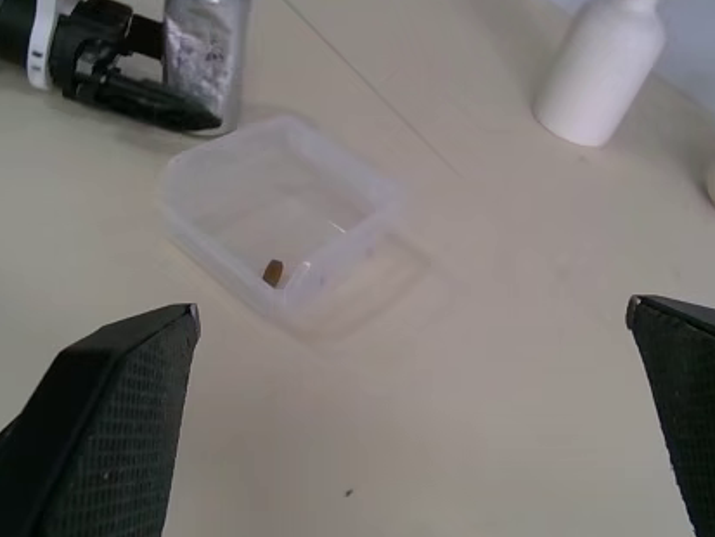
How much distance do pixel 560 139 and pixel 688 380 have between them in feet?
1.832

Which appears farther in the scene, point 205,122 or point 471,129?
point 471,129

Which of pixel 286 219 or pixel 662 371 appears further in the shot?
pixel 286 219

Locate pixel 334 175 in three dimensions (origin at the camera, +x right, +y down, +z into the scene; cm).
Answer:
(-1.5, -6.2, 45.3)

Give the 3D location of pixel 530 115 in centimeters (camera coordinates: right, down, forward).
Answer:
(15.9, -14.2, 63.1)

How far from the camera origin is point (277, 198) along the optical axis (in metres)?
0.431

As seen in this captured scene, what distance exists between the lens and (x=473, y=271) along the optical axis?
1.440 feet

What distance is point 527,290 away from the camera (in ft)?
1.440

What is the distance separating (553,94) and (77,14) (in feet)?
1.304

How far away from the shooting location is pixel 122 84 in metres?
0.411

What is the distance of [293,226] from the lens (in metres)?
0.417

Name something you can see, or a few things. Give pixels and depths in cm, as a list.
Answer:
- box [276,217]: 41.8 cm

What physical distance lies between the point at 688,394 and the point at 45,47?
40.7cm

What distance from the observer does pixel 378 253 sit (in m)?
0.422

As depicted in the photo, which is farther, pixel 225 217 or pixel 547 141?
pixel 547 141

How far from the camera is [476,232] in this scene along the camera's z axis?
470mm

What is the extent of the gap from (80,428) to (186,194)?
1.169ft

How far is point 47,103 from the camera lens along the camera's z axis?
0.444m
